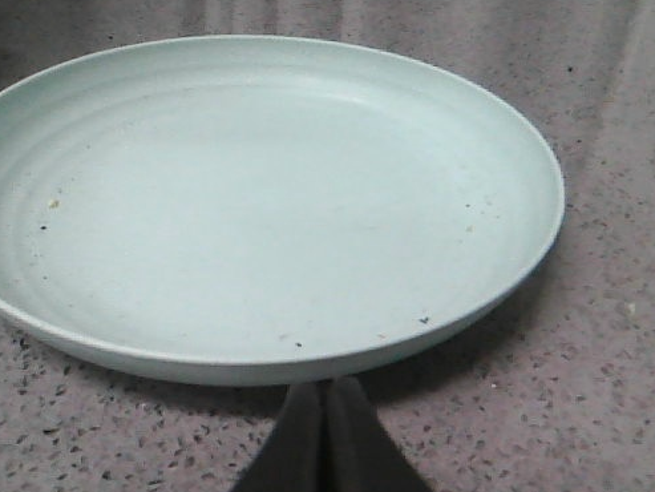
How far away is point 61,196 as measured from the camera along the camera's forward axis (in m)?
0.235

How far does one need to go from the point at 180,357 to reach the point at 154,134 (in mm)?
147

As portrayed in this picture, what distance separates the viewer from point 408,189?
0.820 feet

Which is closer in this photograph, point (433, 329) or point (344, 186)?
point (433, 329)

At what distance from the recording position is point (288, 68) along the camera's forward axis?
0.304m

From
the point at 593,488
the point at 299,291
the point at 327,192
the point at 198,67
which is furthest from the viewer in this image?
the point at 198,67

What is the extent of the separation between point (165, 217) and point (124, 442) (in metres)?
0.091

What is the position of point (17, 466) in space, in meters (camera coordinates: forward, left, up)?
(0.153, 0.072, -0.051)

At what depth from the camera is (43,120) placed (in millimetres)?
253

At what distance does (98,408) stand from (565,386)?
4.92 inches

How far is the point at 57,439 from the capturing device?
159 mm

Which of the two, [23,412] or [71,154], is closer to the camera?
[23,412]

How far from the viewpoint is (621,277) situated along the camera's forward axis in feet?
0.720

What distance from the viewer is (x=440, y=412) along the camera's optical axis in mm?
171

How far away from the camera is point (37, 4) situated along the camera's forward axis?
40.5 centimetres

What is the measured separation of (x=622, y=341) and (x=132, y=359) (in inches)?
5.53

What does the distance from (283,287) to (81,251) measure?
0.221ft

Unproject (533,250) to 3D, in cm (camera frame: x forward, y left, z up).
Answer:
(18.9, -6.0, -0.1)

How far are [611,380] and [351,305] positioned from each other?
0.251 ft

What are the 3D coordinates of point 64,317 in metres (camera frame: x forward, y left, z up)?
(0.186, 0.075, -0.020)

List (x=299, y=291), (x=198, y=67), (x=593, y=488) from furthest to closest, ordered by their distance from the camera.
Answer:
(x=198, y=67) → (x=299, y=291) → (x=593, y=488)

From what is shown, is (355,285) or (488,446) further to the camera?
(355,285)

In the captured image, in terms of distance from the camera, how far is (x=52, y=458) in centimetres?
15.5
